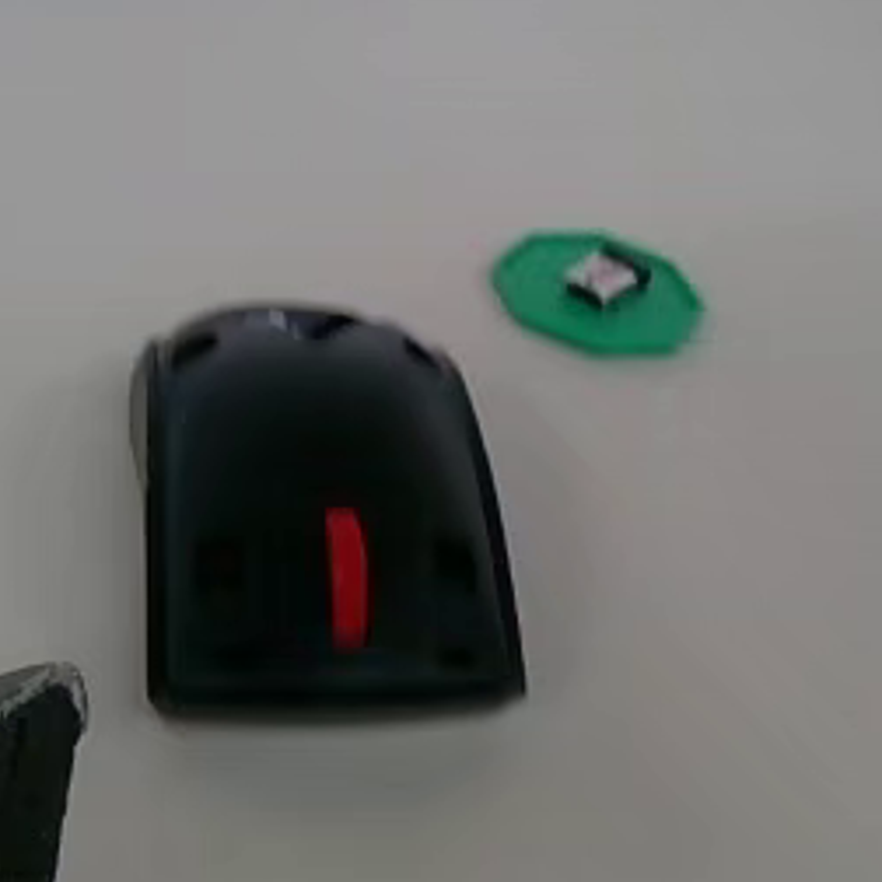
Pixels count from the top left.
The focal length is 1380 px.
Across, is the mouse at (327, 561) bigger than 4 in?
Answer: no
